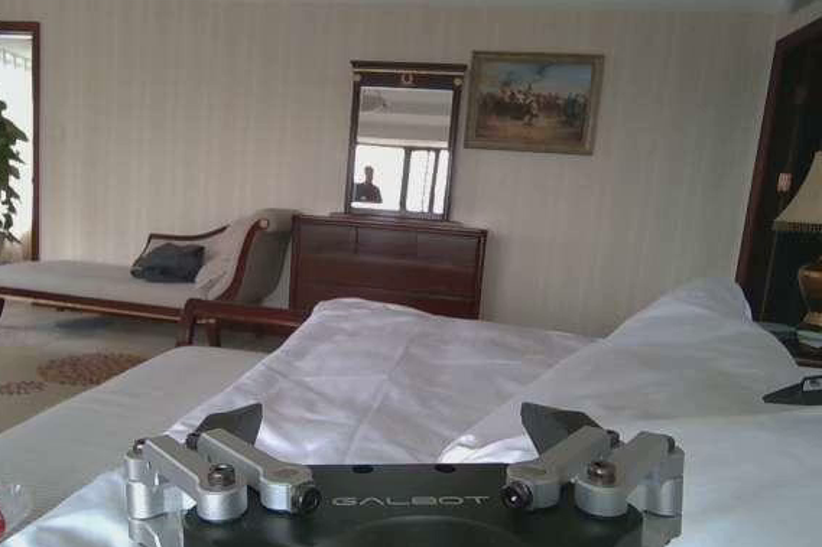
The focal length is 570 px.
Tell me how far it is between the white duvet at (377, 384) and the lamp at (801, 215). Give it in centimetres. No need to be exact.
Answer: 213 cm
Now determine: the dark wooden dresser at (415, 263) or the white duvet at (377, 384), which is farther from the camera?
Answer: The dark wooden dresser
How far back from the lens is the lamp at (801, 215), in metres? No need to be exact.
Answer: 2.25 m
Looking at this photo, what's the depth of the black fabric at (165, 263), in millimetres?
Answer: 3512 mm
